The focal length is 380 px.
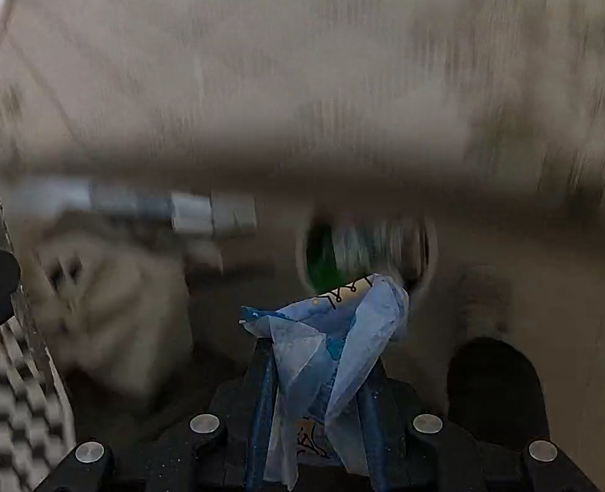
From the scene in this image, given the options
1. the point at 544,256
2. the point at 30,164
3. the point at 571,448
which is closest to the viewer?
the point at 544,256

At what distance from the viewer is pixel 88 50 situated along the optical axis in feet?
0.835

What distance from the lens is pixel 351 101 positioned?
0.563 ft

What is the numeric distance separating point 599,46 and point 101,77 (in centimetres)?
31.9

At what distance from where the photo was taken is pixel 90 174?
266 mm

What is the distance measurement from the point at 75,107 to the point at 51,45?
114 mm

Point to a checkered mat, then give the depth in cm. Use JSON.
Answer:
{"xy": [5, 413], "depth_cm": 48.4}

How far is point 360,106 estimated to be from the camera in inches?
6.70

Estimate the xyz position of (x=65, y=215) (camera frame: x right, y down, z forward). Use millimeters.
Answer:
(-512, -67, 717)

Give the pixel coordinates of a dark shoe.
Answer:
(498,382)

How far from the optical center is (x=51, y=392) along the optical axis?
53.6 centimetres

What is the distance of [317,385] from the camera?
10.4 cm

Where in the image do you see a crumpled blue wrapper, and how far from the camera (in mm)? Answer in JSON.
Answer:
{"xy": [342, 346], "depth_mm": 108}

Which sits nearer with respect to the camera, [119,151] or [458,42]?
[458,42]

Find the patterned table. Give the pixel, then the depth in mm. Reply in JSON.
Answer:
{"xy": [349, 15], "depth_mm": 171}

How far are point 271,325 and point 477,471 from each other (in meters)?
0.071

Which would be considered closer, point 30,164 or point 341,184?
point 341,184

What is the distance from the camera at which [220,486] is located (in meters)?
0.064

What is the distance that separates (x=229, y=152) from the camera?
0.200 meters

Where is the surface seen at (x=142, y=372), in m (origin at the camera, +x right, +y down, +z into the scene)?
(-0.293, 0.228, 0.630)

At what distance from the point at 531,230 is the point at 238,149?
153 millimetres
